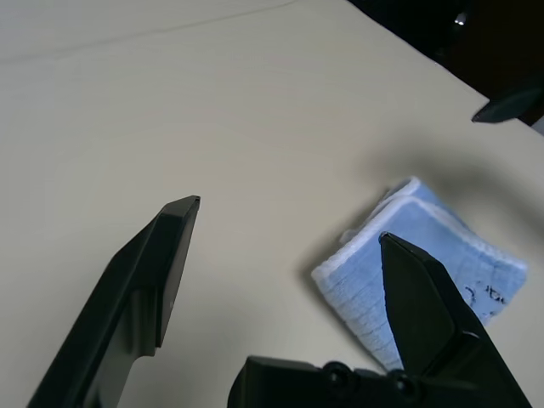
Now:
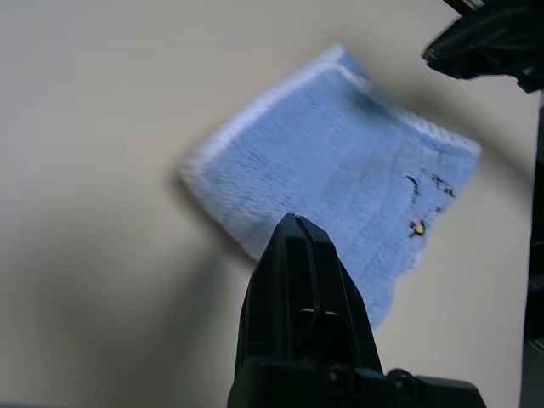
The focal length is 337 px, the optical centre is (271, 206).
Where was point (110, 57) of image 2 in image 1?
[276, 164]
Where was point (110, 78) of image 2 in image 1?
[276, 180]
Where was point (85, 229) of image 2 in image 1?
[267, 286]
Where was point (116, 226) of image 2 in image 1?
[285, 286]
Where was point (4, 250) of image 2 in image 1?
[225, 295]
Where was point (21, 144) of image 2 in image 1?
[230, 226]
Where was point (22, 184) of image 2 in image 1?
[232, 253]
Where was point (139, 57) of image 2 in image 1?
[294, 163]
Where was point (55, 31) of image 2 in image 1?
[244, 148]
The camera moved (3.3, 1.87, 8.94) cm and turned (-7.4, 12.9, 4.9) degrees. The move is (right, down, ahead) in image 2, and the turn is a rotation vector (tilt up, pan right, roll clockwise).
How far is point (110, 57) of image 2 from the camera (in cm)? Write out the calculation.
Match in image 1: (276, 164)
Lens distortion: small
Corrected for the turn = (276, 164) rotated by (7.4, -12.9, -4.9) degrees = (192, 120)
Shift in x = 192 - 110 = 82 px
Pixels from centre = 192 - 271 = -79 px
Depth = (focal length * move right - pixels from centre * move ahead) / shift = (337 * 3.3 - (-79) * 8.94) / 82 = (1112.1 - (-706.26)) / 82 = 1818.36 / 82 = 22.2 cm
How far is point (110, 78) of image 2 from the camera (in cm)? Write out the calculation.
Match in image 1: (276, 180)
Lens distortion: small
Corrected for the turn = (276, 180) rotated by (7.4, -12.9, -4.9) degrees = (194, 137)
Shift in x = 194 - 110 = 84 px
Pixels from centre = 194 - 271 = -77 px
Depth = (focal length * move right - pixels from centre * move ahead) / shift = (337 * 3.3 - (-77) * 8.94) / 84 = (1112.1 - (-688.38)) / 84 = 1800.48 / 84 = 21.4 cm
